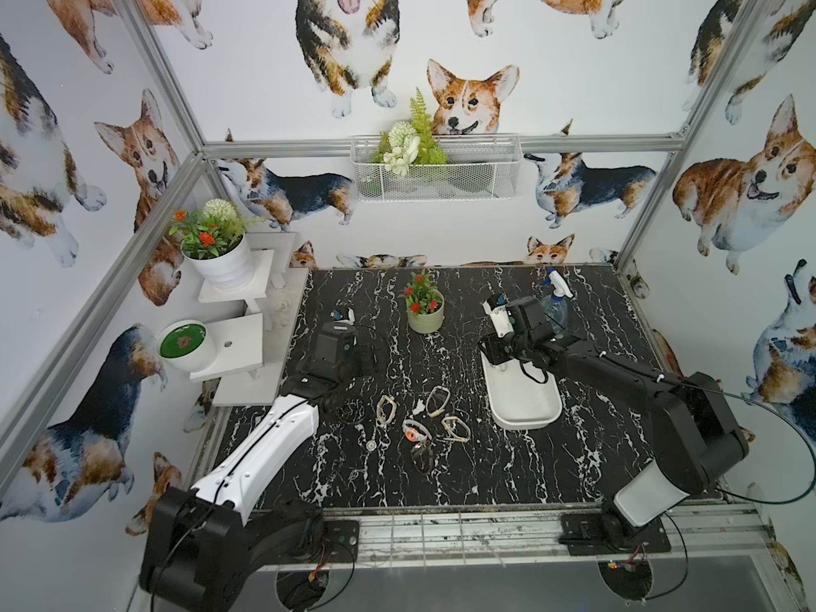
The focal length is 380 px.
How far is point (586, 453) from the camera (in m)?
0.87
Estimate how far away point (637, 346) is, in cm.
104.9
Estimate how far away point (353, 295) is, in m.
1.18
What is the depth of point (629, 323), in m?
1.11
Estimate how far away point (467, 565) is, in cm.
73.6
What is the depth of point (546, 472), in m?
0.84
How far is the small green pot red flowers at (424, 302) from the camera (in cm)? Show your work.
Edges: (405, 302), (443, 302)
Physical span ≈ 10.3 cm
Span in the image = 443 - 405 = 38 px
Depth = focal length × physical span / span in the image = 380 × 10.3 / 38 = 103.0 cm
